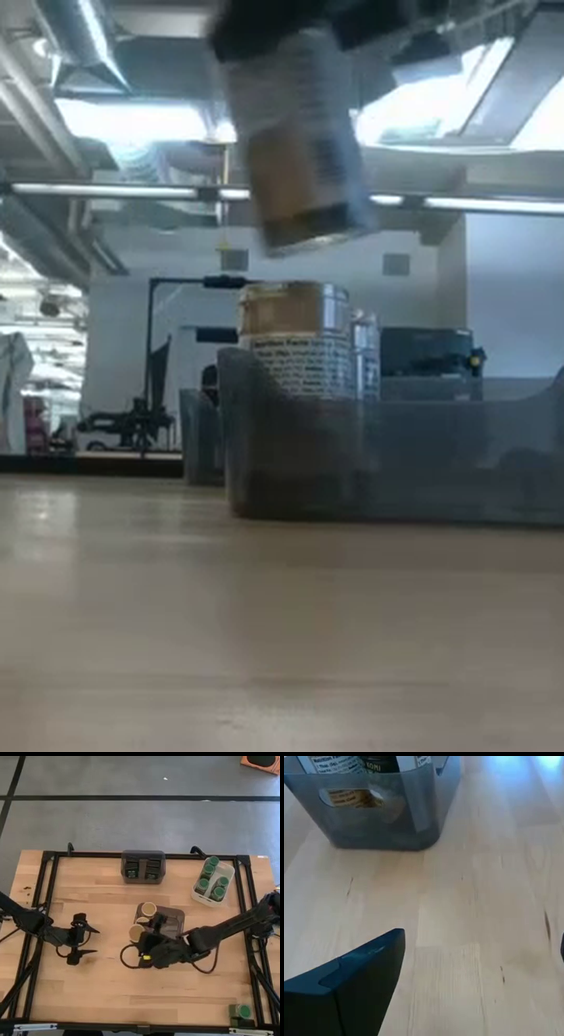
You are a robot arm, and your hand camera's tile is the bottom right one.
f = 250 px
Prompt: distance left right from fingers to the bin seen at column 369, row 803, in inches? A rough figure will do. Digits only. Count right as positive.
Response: -3

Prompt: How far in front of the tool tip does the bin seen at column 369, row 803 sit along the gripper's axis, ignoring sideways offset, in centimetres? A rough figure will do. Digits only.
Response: 14

